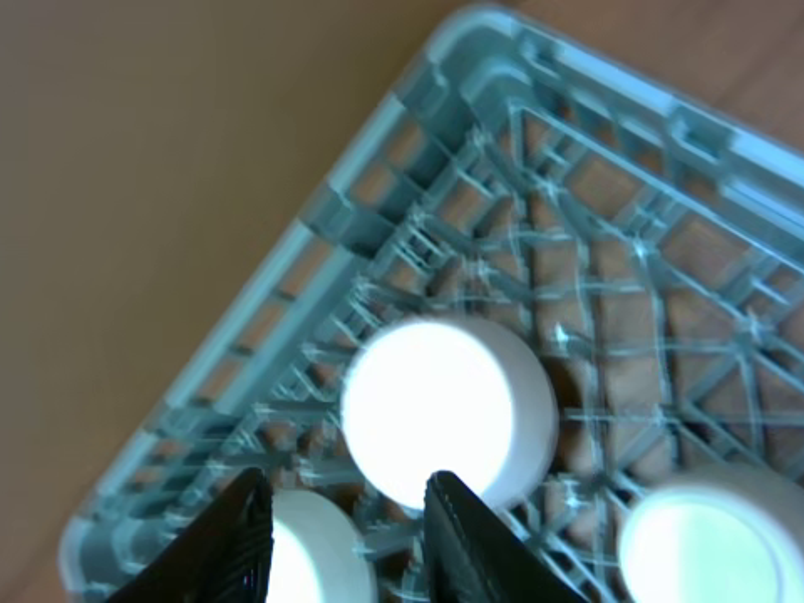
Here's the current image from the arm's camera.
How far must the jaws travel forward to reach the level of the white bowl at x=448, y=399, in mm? ~160 mm
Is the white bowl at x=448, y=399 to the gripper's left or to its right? right
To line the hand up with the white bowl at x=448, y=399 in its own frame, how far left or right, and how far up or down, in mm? right 51 mm, then down 91 mm
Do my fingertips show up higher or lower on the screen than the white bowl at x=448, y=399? lower
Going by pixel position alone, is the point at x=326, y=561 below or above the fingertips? below
